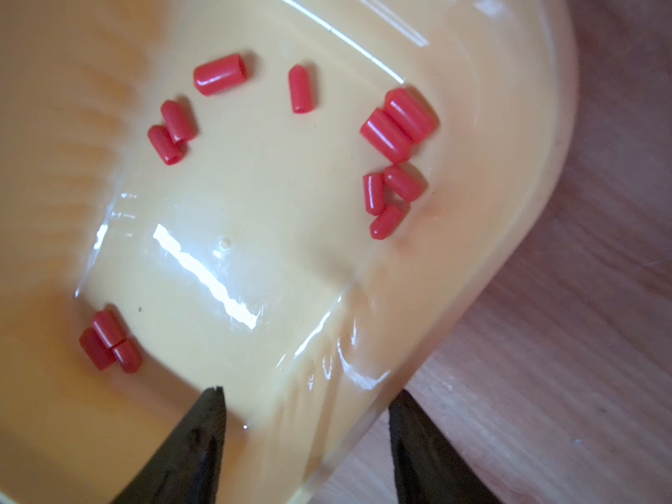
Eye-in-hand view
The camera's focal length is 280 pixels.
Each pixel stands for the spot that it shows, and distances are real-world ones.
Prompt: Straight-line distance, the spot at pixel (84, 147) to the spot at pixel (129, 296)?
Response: 7.8 cm

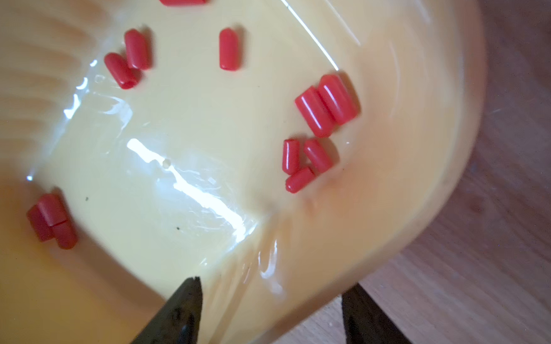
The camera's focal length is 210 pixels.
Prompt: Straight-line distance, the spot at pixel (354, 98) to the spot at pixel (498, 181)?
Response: 8.7 cm

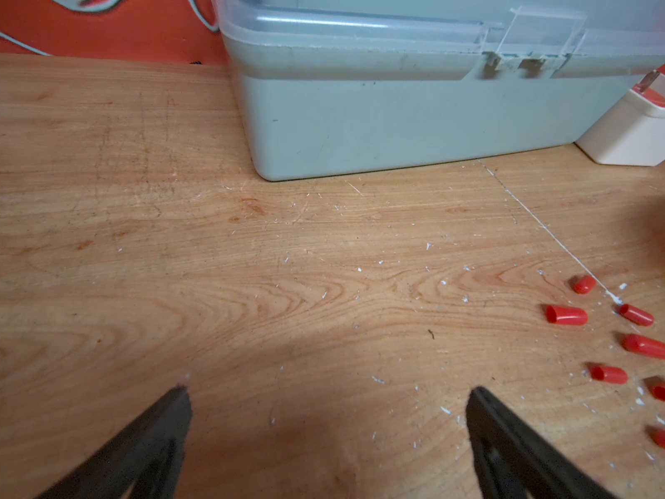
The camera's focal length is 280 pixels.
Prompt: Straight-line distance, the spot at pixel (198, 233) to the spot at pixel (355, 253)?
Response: 11.7 cm

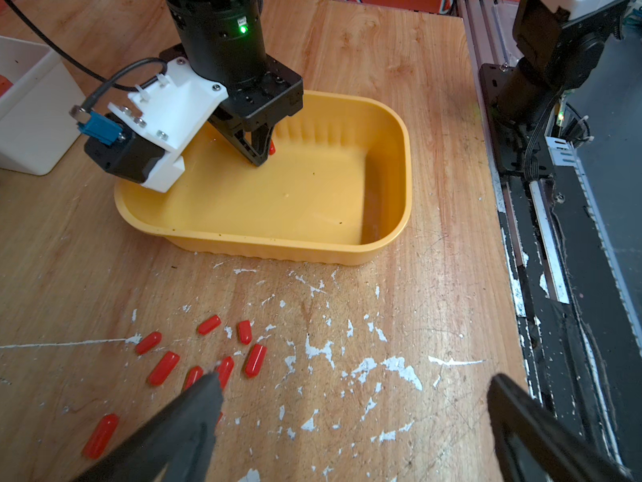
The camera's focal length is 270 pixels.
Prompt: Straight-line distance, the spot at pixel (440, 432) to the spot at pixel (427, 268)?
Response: 13.1 cm

